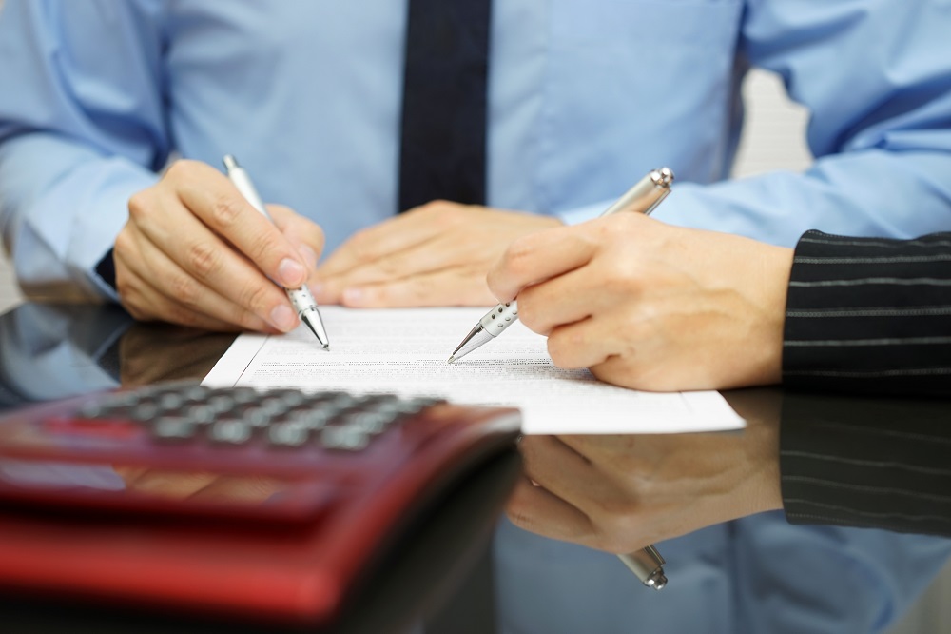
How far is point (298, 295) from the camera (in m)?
0.700
